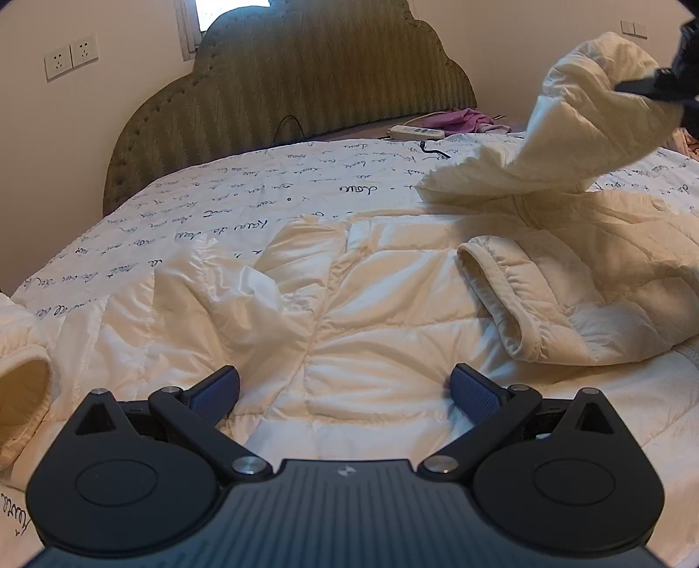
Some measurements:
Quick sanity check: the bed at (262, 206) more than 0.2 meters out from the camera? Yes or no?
Yes.
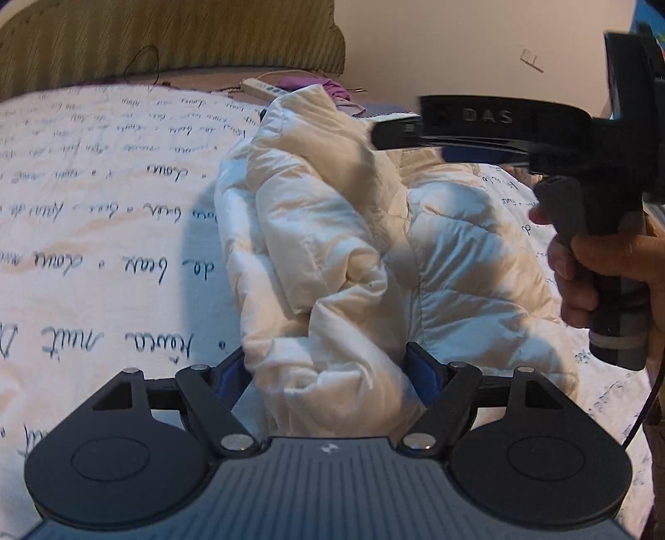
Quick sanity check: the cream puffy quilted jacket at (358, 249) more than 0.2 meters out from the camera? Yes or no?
No.
